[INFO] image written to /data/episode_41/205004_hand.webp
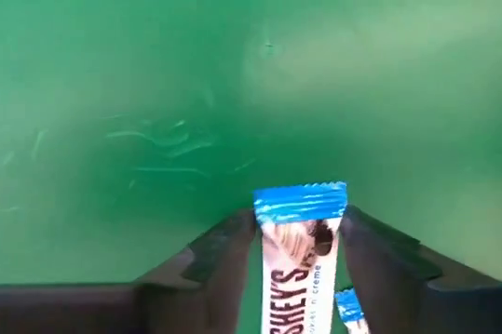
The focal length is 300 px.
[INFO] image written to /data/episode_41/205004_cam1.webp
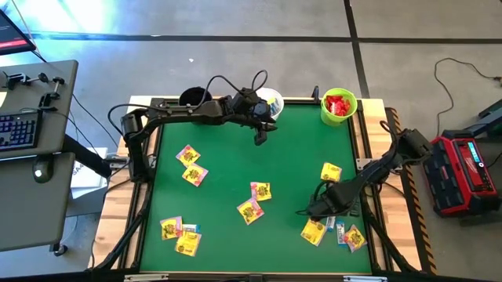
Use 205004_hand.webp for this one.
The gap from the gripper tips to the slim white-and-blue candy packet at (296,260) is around 0.7 inches.
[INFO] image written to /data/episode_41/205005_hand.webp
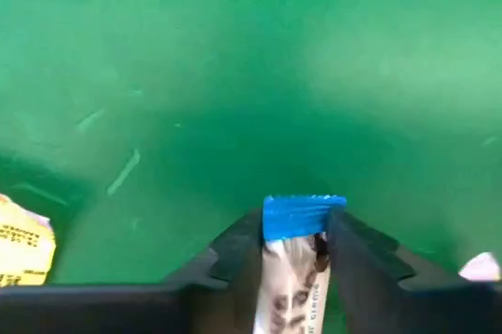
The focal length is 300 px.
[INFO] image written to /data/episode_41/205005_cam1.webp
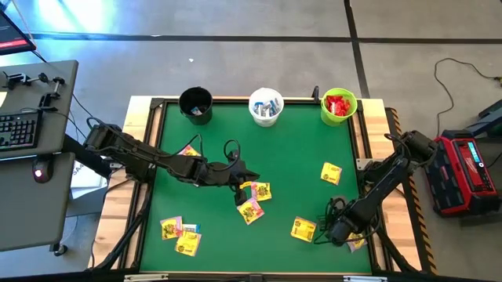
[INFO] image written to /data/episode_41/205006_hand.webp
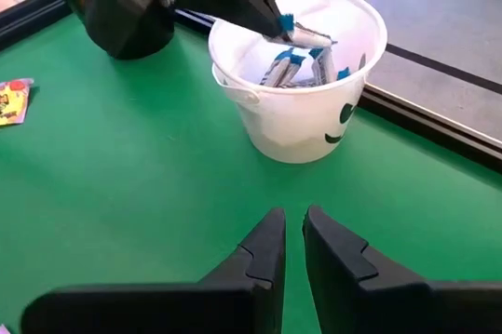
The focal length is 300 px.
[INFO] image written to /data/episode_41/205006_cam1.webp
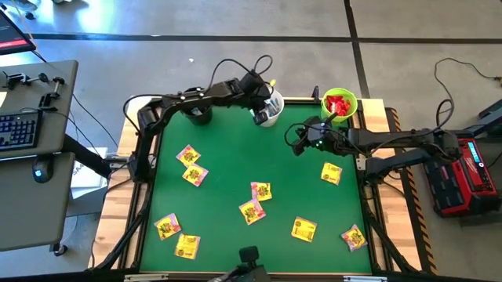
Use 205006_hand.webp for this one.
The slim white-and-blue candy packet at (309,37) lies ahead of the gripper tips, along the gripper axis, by 6.5 inches.
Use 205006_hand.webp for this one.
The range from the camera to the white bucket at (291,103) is 8.7 inches.
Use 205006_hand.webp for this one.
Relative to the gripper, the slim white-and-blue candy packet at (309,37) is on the right.
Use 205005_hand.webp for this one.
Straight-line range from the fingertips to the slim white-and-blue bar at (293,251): 0.7 inches.
